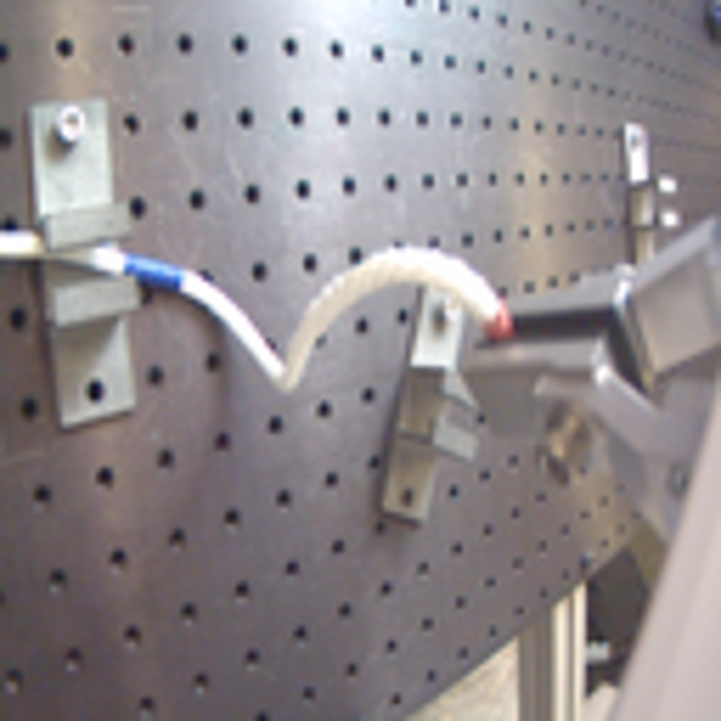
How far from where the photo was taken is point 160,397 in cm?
22.1

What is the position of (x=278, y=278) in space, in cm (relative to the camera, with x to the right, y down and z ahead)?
(-3.7, -2.8, 25.1)

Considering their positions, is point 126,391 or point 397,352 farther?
point 397,352

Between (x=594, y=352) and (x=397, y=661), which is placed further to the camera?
(x=397, y=661)

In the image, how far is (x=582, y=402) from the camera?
10.3 centimetres

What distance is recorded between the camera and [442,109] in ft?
1.000

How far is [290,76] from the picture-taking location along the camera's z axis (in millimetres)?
251

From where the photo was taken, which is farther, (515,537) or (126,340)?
(515,537)

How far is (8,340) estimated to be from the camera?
0.186 m

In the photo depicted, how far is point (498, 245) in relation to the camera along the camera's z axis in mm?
333

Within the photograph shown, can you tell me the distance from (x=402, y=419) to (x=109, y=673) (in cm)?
16.0

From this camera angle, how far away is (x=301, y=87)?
0.254 metres

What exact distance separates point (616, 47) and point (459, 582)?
0.331 m

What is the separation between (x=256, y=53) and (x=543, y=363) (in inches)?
7.20

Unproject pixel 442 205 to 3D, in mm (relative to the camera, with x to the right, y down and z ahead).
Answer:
(40, -63, 306)

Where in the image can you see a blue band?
(154, 273)

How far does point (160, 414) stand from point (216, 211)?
0.066 metres

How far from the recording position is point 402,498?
0.297m
